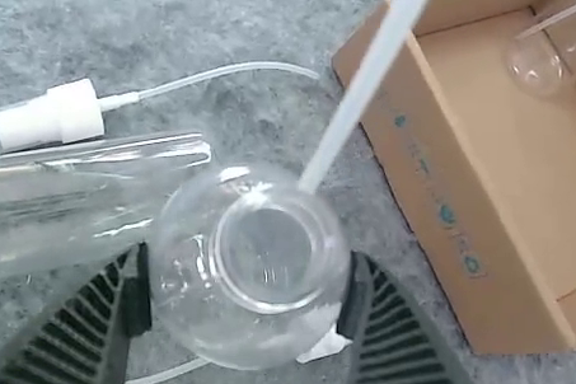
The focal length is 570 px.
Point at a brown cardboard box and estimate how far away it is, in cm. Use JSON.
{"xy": [506, 177], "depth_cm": 30.2}
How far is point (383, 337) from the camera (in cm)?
10.5
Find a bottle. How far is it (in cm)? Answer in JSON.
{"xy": [32, 211], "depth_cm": 21.4}
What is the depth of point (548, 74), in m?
0.34
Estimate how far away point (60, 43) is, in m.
0.25
